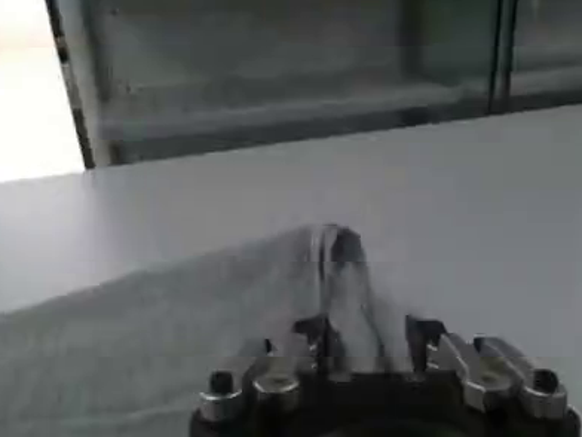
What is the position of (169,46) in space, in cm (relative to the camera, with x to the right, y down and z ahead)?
(-33.6, -48.3, 140.3)

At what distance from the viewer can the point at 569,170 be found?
0.488m

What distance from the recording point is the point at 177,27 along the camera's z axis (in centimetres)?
138.9

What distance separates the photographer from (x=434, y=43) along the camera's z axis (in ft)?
4.618

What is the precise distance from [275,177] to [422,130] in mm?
257

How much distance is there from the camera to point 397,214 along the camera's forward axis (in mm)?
420

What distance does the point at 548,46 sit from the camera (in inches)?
67.16

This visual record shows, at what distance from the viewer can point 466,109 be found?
1.308 m

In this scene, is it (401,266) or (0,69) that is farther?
(0,69)

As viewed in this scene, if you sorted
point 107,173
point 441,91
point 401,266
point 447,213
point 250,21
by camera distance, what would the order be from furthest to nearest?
point 250,21 → point 441,91 → point 107,173 → point 447,213 → point 401,266

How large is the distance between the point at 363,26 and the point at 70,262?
1.351 metres

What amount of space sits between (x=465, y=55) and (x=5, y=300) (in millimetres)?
1233

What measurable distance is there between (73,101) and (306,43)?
0.765 metres

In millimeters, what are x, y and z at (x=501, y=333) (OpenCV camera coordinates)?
(117, 64, 263)

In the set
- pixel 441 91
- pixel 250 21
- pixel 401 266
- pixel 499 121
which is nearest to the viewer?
pixel 401 266

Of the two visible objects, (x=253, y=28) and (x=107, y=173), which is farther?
(x=253, y=28)

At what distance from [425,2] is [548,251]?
4.198ft

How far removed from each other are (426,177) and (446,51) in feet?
3.302

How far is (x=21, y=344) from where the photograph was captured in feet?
0.882

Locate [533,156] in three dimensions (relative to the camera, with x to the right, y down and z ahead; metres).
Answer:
(0.279, -0.071, 0.536)

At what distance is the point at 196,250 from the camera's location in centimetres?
38.8

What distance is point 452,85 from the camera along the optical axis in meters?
1.308

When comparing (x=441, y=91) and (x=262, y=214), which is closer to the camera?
(x=262, y=214)
